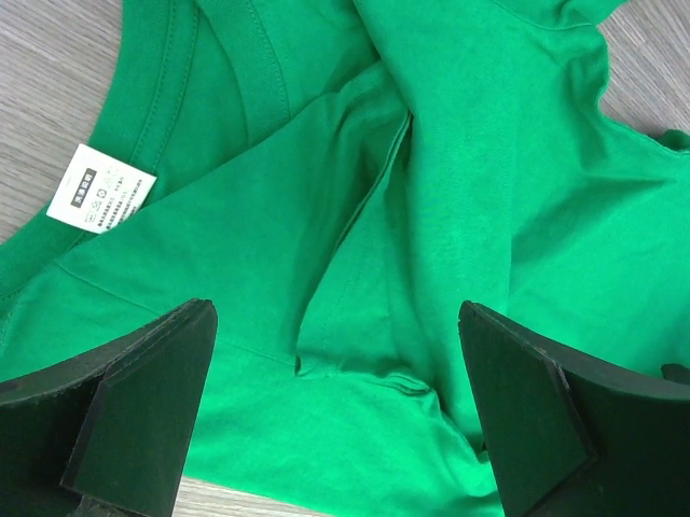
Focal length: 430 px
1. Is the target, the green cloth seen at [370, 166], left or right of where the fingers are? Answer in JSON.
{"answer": "right"}
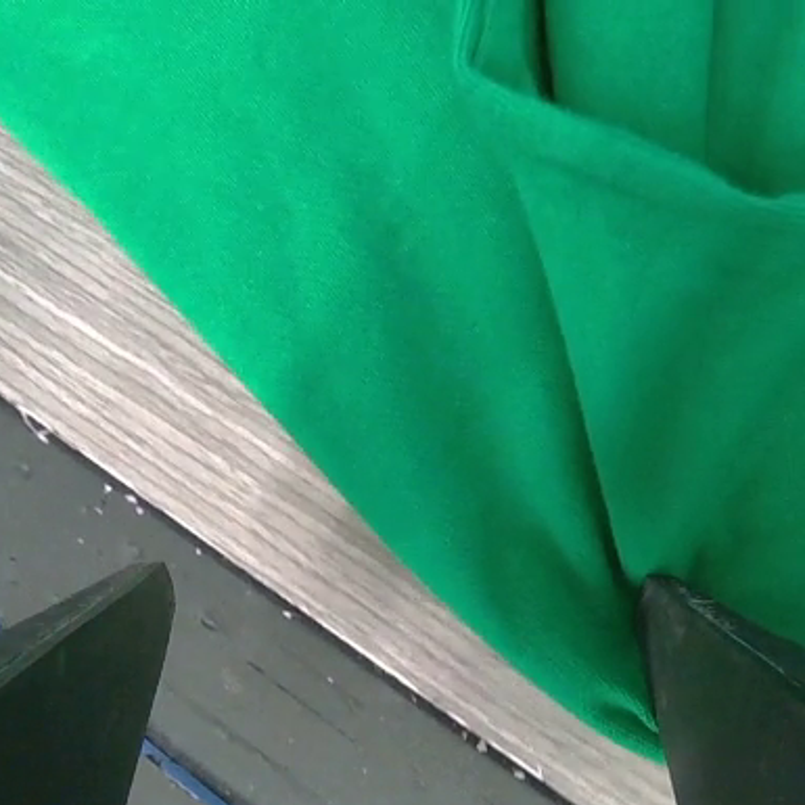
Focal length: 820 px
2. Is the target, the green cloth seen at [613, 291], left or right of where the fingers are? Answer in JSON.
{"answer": "right"}
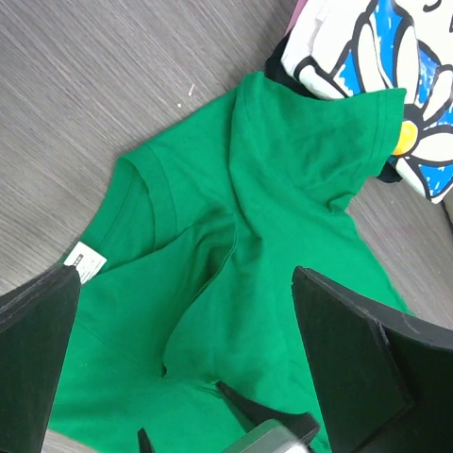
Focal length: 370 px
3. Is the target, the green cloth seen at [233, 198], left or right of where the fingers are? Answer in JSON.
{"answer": "right"}
